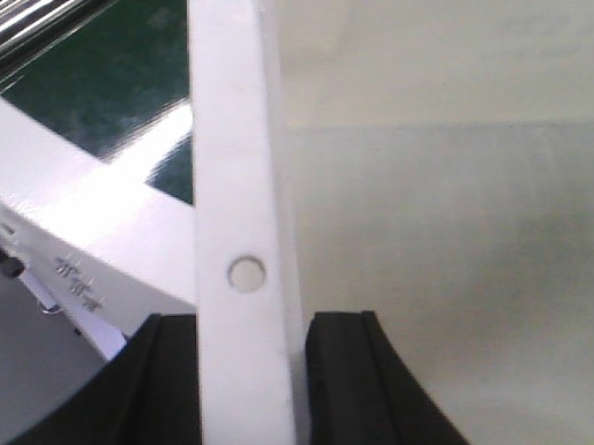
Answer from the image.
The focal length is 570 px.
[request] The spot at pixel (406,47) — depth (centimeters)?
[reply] 28.9cm.
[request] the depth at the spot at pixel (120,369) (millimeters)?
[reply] 85mm.
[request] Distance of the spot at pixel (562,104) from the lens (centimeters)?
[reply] 35.3cm.
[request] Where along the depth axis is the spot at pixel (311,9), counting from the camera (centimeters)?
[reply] 26.4cm.
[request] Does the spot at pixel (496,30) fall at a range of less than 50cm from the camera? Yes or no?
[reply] Yes.
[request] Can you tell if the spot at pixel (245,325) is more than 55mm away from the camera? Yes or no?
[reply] Yes.
